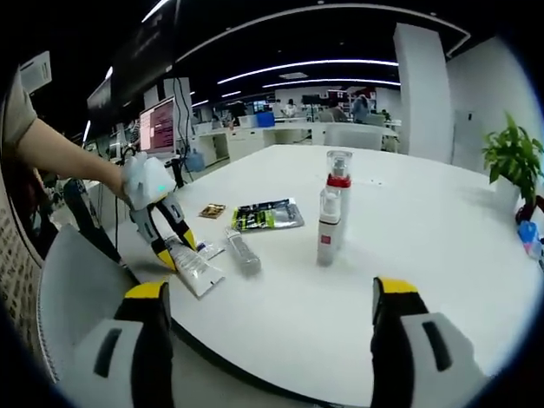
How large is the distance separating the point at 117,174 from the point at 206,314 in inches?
10.13

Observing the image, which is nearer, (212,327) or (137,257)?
(212,327)

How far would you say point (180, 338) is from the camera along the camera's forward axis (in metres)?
0.186

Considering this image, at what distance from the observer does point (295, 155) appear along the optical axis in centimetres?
92.8

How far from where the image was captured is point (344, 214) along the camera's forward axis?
0.893ft

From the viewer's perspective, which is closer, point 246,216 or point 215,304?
point 215,304

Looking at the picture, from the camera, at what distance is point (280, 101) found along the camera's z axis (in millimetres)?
5247

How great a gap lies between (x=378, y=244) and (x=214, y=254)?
312 millimetres

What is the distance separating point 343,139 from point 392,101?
16.220 feet

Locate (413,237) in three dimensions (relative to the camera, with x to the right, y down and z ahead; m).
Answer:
(0.295, 0.071, 0.291)

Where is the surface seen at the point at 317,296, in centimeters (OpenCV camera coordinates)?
(6.5, 13.0, 22.7)

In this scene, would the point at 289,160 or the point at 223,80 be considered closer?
the point at 289,160

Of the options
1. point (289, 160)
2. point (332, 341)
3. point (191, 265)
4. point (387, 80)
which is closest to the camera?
point (332, 341)

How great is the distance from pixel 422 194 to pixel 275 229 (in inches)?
19.43

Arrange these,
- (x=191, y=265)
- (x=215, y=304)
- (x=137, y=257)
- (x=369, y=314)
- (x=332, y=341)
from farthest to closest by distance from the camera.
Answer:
(x=137, y=257), (x=191, y=265), (x=215, y=304), (x=369, y=314), (x=332, y=341)

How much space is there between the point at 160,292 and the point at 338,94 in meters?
5.352

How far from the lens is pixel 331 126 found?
1.215 metres

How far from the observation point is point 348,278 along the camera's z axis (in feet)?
0.805

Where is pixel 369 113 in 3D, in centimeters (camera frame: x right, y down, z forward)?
(209.0, -193.8, 315.9)

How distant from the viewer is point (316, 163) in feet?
2.535

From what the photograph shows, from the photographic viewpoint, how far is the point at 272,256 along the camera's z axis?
311 mm

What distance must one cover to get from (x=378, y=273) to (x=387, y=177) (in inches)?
18.58

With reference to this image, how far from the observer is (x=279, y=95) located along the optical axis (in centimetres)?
519.1
